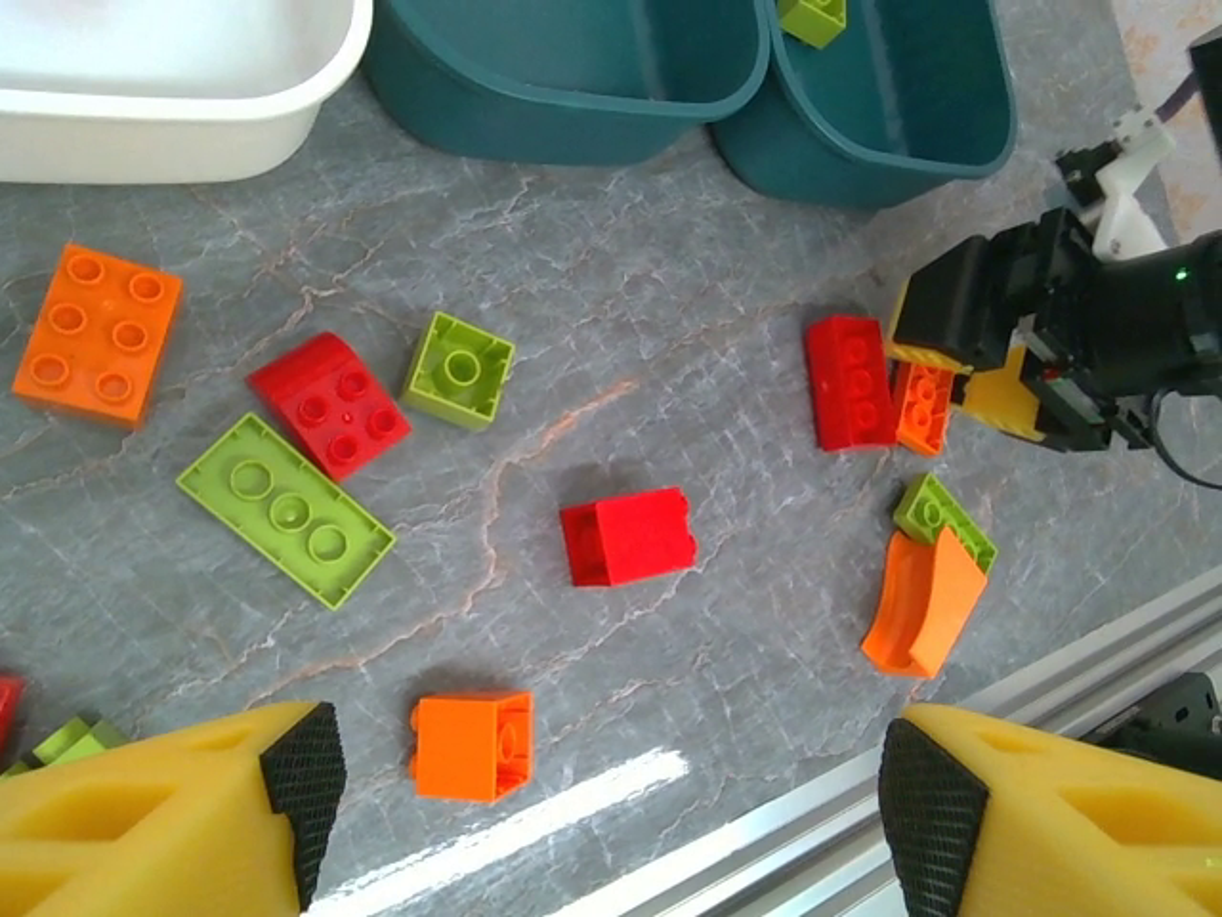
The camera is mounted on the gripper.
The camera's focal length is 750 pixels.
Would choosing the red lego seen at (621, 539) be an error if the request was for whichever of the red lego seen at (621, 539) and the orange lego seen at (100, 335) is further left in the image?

yes

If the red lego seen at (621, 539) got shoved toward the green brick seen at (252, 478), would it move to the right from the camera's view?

no

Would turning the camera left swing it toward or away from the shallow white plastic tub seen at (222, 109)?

toward

